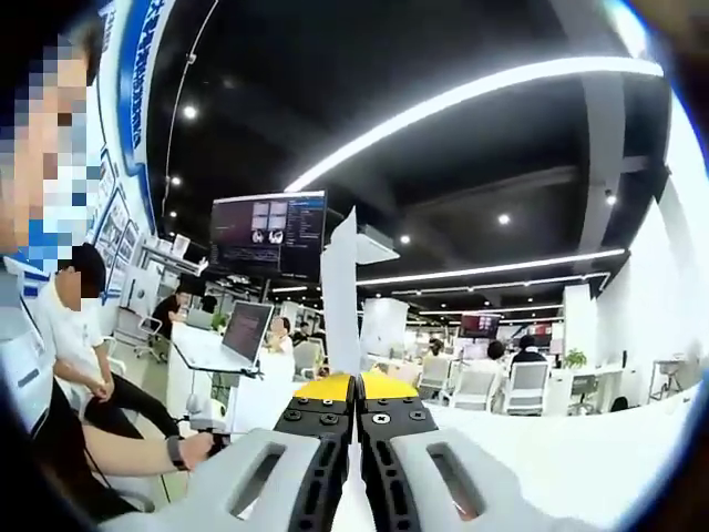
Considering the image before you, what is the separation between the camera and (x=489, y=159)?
2.012 m

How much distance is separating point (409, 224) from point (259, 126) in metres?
2.575

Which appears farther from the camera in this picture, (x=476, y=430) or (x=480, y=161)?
(x=480, y=161)

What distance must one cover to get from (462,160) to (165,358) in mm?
4669

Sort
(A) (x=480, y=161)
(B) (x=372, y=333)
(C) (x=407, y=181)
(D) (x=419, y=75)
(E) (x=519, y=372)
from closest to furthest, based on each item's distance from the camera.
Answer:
(D) (x=419, y=75) < (E) (x=519, y=372) < (A) (x=480, y=161) < (C) (x=407, y=181) < (B) (x=372, y=333)

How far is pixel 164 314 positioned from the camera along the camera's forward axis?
253.5 centimetres

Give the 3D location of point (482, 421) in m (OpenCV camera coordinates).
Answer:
(0.556, 0.665, 0.744)

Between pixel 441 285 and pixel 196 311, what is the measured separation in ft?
16.805

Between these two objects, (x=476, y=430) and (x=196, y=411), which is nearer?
(x=196, y=411)

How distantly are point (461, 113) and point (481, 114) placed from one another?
0.638 ft

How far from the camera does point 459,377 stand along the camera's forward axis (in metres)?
2.099

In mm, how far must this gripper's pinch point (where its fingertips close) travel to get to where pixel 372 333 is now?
5641

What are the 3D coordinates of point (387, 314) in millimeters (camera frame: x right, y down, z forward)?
(802, 1116, 5692)

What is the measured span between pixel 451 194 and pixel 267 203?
2531 mm

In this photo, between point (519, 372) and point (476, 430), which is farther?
point (519, 372)

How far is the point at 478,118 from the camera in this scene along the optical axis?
1601 millimetres

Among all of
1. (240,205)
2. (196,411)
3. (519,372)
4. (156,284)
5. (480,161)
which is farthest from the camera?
(156,284)

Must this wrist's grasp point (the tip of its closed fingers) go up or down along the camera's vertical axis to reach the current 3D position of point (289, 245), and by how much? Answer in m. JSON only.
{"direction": "up", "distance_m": 0.148}

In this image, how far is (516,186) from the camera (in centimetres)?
222.6

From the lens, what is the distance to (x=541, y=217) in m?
2.523

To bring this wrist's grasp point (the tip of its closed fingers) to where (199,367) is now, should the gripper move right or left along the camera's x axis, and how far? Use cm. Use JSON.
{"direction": "left", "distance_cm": 48.5}

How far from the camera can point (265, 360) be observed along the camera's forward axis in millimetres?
2010

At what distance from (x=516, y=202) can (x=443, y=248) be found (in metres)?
1.758

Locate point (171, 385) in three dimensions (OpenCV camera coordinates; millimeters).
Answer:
(-1451, 915, 1239)

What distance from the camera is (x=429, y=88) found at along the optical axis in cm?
147.9

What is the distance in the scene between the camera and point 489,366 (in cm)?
201.8

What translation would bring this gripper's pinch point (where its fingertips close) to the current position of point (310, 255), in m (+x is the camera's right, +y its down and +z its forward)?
(-0.178, -0.108, 0.743)
